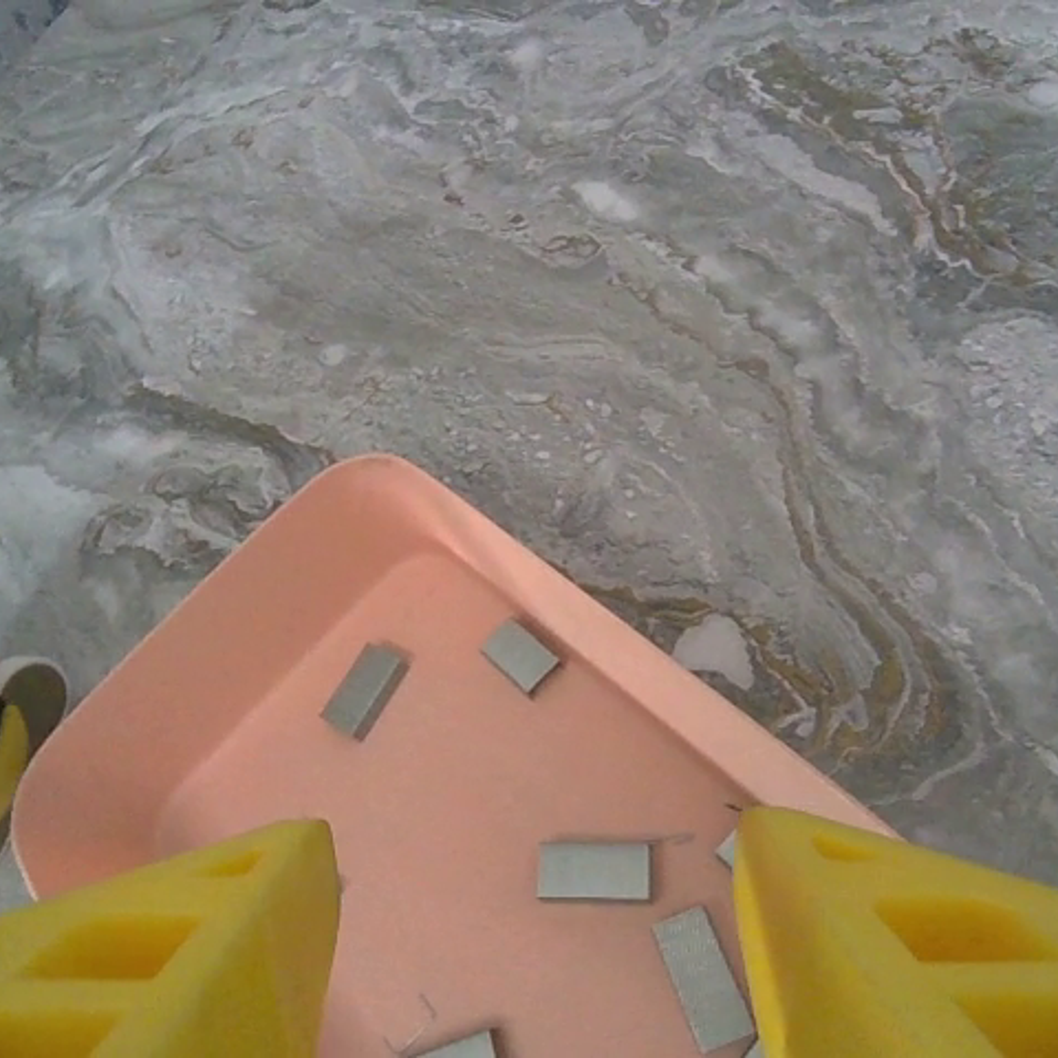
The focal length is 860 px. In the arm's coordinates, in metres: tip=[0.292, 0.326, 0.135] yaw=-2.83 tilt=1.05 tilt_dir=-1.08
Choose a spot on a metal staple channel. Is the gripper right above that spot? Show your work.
Metal staple channel: pixel (686, 937)
Going straight down, the gripper lands at: (693, 967)
Gap right in the picture: about 0.000 m
Gap up in the picture: about 0.005 m
Picture right, in the arm's axes = (cos(yaw), sin(yaw)) = (cos(-2.83), sin(-2.83)) = (-0.952, -0.307)
Picture up, in the arm's axes = (-sin(yaw), cos(yaw)) = (0.307, -0.952)
Move = gap right * picture right + gap up * picture up = 0.000 * (-0.952, -0.307) + 0.005 * (0.307, -0.952) = (0.002, -0.005) m
Goal = tip + move = (0.292, 0.326) + (0.002, -0.005) = (0.294, 0.321) m
Length of the move = sqrt(0.002^2 + (-0.005)^2) = 0.005 m
Lined up (within 0.02 m)? 0.005 < 0.02, so yes
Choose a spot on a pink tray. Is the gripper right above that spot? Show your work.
Pink tray: pixel (201, 743)
Going straight down, the gripper lands at: (693, 967)
Gap right in the picture: about -0.130 m
Gap up in the picture: about 0.061 m
Picture right, in the arm's axes = (cos(yaw), sin(yaw)) = (cos(-2.83), sin(-2.83)) = (-0.952, -0.307)
Picture up, in the arm's axes = (-sin(yaw), cos(yaw)) = (0.307, -0.952)
Move = gap right * picture right + gap up * picture up = -0.130 * (-0.952, -0.307) + 0.061 * (0.307, -0.952) = (0.142, -0.018) m
Goal = tip + move = (0.292, 0.326) + (0.142, -0.018) = (0.434, 0.308) m
Length of the move = sqrt(0.142^2 + (-0.018)^2) = 0.143 m
Lined up (within 0.02 m)? 0.143 >= 0.02, so no
